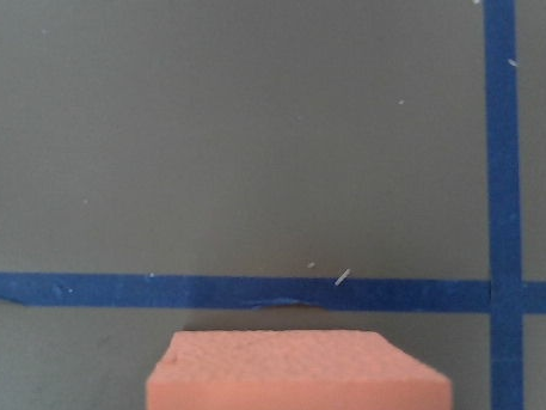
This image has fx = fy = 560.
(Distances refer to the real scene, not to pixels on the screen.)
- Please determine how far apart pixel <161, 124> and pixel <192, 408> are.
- Close to 89 millimeters.
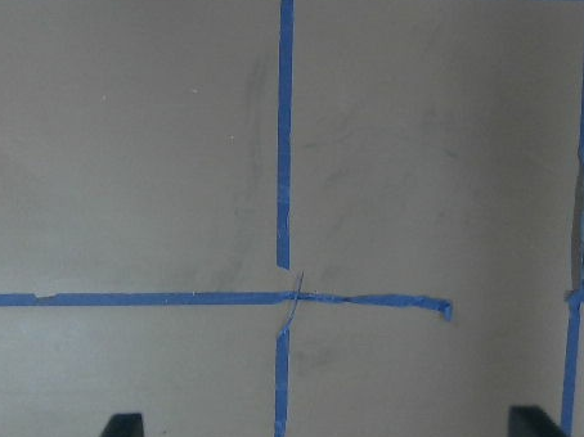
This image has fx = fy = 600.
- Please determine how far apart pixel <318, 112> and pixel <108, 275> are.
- Close to 203 millimeters.
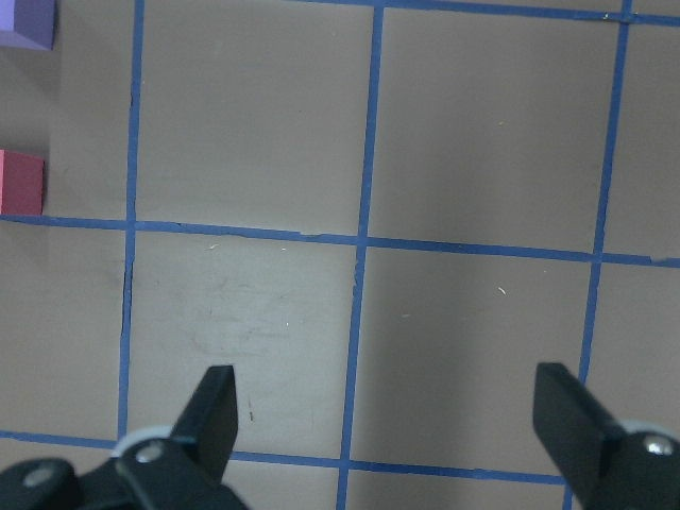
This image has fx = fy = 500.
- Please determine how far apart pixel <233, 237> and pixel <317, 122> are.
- Close to 145 millimeters.
